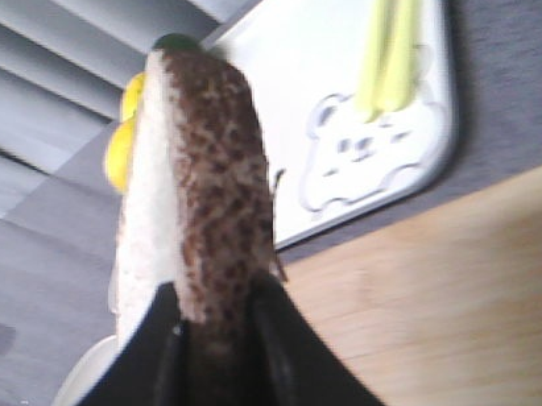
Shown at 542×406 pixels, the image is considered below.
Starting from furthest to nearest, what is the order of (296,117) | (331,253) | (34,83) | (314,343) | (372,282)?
(34,83), (296,117), (331,253), (372,282), (314,343)

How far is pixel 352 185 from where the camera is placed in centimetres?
39.9

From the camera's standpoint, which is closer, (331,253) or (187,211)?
(187,211)

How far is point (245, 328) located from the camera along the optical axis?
0.341 ft

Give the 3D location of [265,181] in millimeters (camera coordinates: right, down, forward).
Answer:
(-1, -4, 114)

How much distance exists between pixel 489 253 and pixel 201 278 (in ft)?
0.692

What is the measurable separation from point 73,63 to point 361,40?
486mm

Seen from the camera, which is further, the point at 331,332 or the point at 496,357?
the point at 331,332

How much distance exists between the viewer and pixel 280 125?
0.496 meters

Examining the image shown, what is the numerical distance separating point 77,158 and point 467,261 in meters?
0.697

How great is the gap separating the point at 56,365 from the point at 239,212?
1.950 ft

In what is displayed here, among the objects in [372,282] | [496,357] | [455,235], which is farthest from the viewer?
[372,282]

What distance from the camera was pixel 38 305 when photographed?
758mm

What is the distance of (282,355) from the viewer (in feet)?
0.287

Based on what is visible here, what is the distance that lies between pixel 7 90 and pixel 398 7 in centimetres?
58.2

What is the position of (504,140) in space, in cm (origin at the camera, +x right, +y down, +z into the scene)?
(11.3, -3.1, 32.8)

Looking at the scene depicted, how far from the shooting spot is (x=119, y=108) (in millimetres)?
855

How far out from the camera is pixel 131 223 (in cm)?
15.5

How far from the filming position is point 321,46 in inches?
19.57

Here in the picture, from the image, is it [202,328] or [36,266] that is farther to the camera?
[36,266]

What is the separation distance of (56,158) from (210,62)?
34.80 inches

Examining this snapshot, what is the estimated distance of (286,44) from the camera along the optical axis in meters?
0.544

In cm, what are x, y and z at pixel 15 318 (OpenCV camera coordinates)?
(-32.1, 14.5, 80.9)
